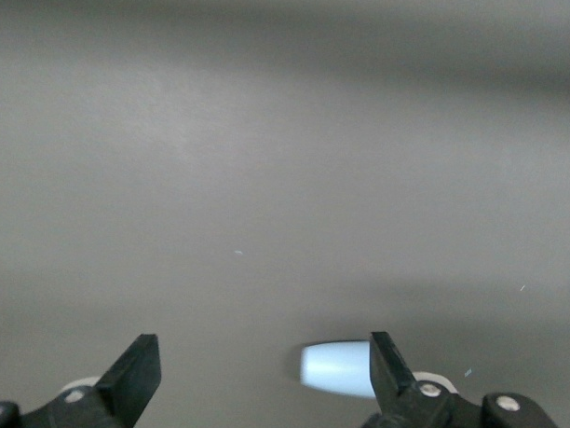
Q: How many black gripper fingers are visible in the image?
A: Two fingers
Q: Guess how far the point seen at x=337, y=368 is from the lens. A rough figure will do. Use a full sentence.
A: From where the picture was taken, the point seen at x=337, y=368 is about 52 cm away.
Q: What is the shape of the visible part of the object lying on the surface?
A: The visible part is roughly cylindrical and narrows slightly towards its flat end.
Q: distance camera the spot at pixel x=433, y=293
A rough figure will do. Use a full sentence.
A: The estimated depth of the spot at pixel x=433, y=293 from the camera is 56 cm.
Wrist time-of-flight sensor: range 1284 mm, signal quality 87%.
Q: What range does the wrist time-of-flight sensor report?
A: 1284 mm
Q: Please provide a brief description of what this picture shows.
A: The picture shows a plain grey surface with a pale blue object partly hidden behind one of two black gripper fingers at the lower edge.
